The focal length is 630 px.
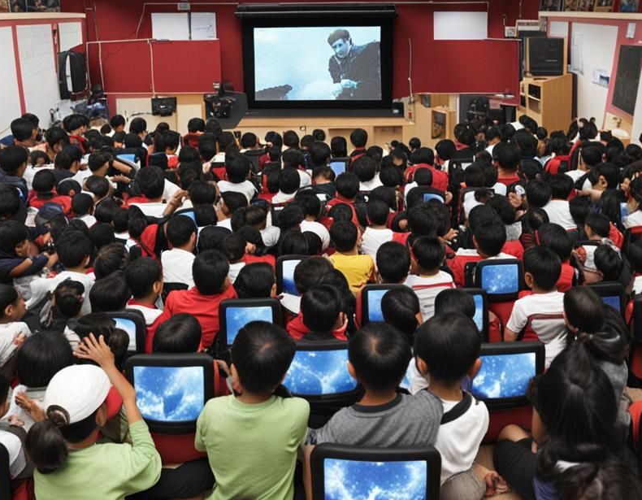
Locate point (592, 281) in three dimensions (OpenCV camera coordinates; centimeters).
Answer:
(155, 18, 355)

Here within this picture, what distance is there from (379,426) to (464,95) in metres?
10.1

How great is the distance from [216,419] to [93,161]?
12.8ft

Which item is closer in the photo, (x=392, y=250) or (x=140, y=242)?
(x=392, y=250)

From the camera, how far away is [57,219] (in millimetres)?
4216

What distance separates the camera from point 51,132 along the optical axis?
6.32 metres

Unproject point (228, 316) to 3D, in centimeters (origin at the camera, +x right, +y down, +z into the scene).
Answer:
(-42, 30, 290)

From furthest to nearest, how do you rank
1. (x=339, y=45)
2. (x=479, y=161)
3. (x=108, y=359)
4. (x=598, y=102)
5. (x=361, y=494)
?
(x=339, y=45)
(x=598, y=102)
(x=479, y=161)
(x=108, y=359)
(x=361, y=494)

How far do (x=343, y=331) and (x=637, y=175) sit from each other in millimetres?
3509

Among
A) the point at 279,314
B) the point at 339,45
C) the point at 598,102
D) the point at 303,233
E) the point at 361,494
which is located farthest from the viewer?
the point at 339,45

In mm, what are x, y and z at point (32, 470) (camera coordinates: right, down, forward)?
(-958, 730, 2152)

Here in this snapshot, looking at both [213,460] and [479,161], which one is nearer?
[213,460]

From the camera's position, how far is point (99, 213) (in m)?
4.27

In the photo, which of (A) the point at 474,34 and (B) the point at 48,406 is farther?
(A) the point at 474,34

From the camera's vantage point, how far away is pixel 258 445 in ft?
6.72

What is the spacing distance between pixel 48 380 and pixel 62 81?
27.7 ft

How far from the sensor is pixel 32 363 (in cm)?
227

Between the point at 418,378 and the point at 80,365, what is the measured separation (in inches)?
50.3

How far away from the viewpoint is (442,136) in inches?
435

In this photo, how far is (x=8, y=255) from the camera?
3774 mm

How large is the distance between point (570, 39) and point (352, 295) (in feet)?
28.3

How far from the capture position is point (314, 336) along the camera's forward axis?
9.03 feet

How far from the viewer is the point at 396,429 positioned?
2015 millimetres
